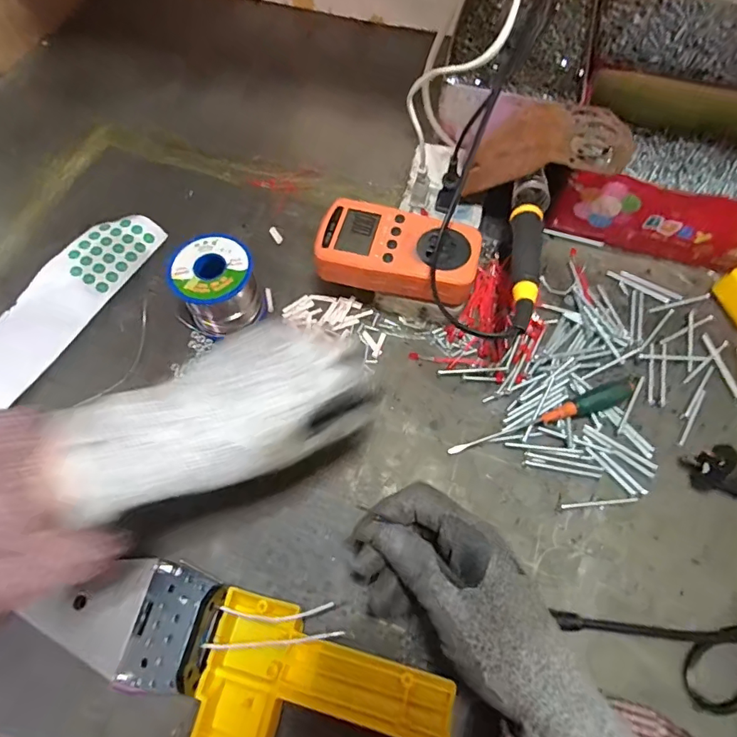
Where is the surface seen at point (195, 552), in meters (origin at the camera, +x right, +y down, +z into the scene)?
(-0.122, 0.128, 0.336)

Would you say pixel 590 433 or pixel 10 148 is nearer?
pixel 590 433

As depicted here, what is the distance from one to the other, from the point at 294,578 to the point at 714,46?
62.3 cm

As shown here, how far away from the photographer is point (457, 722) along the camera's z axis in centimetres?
30.2

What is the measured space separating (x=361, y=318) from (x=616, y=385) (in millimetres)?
211

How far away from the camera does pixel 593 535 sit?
351mm

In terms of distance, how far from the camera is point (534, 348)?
0.405 metres

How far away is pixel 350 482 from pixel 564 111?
0.364m

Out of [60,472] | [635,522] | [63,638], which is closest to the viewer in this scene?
[60,472]

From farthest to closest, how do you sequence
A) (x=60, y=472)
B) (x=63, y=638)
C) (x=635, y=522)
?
(x=635, y=522) → (x=63, y=638) → (x=60, y=472)

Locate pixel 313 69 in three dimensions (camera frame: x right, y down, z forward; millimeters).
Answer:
(-71, -378, 584)

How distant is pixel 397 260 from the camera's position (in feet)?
1.202

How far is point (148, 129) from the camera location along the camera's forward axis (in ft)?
1.670

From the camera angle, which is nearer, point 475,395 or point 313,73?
point 475,395

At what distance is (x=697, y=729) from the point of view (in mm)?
302

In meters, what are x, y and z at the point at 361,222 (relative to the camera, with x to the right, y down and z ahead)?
(-0.006, -0.120, 0.385)

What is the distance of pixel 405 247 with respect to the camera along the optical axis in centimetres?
37.2

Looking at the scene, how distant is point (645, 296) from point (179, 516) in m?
0.430

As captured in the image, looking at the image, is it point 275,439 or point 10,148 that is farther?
point 10,148

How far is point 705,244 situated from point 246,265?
1.304ft

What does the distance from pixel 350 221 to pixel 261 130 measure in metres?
0.235

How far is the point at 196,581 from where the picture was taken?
0.307 m

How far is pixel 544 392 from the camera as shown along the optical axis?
0.383m
